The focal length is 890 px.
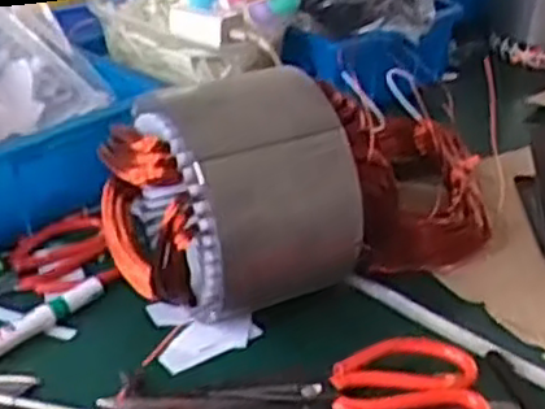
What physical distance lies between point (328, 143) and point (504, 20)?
564 mm

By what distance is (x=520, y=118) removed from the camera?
3.236 feet

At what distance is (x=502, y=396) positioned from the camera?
0.538m

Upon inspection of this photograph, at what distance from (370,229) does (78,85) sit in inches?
11.67

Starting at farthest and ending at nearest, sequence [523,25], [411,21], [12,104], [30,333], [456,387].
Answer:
[523,25], [411,21], [12,104], [30,333], [456,387]

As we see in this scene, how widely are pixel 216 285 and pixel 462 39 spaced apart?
64.8cm

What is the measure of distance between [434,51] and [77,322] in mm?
474

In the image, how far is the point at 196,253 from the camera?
1.822ft

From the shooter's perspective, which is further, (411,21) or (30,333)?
(411,21)

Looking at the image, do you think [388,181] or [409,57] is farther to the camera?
[409,57]

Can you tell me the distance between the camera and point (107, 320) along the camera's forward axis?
631 millimetres

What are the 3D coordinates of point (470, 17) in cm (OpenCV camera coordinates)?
(24.3, -22.9, 108.5)

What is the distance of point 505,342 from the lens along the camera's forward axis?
23.28 inches

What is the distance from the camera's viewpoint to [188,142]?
0.547 m

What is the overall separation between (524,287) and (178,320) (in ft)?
0.856

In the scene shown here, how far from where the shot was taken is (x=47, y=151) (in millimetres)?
684

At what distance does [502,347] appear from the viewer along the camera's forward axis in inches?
23.29

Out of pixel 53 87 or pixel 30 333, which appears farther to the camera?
pixel 53 87

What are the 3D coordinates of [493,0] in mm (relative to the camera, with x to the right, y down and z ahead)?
(260, -240, 1038)

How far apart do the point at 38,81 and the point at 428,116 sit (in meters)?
0.323

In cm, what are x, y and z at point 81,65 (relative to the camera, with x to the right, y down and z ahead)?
(-15.8, -11.5, 77.1)

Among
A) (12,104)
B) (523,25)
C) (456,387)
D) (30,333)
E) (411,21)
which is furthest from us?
(523,25)

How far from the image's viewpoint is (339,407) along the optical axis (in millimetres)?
523
